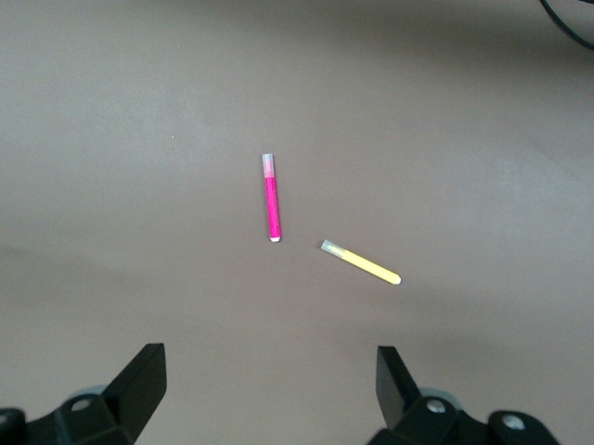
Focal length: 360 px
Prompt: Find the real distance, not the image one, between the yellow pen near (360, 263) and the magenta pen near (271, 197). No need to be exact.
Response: Approximately 17 cm

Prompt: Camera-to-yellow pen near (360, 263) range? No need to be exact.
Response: Approximately 55 cm

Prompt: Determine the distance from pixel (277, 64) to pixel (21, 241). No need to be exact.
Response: Approximately 49 cm

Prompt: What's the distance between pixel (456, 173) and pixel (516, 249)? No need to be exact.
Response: Approximately 15 cm

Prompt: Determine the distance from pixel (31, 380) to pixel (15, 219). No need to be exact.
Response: Approximately 27 cm

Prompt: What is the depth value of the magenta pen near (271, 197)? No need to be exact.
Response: Approximately 54 cm

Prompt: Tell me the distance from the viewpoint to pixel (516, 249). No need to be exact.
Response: Approximately 55 cm

